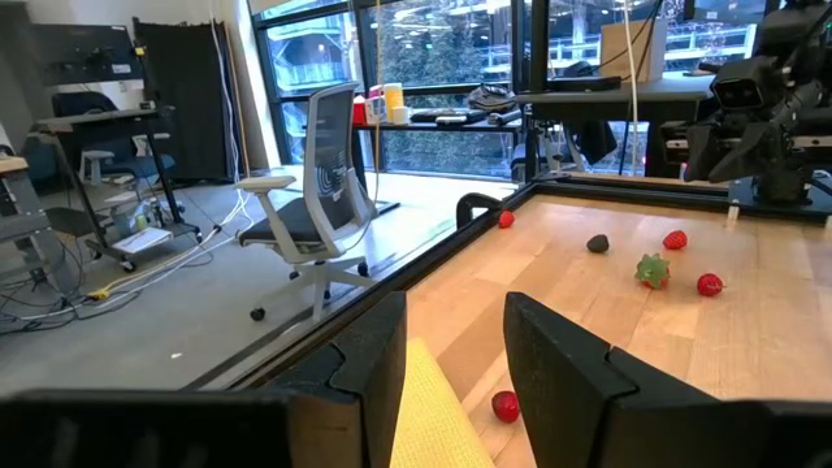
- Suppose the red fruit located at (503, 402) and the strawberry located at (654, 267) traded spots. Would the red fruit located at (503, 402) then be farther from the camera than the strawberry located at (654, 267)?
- Yes.
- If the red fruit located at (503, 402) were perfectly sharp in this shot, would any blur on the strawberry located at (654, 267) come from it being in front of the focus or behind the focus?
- Behind the focus.
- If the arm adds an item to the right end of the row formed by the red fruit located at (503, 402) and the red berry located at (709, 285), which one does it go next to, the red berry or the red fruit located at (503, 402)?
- The red berry.
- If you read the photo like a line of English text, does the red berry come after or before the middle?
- After.
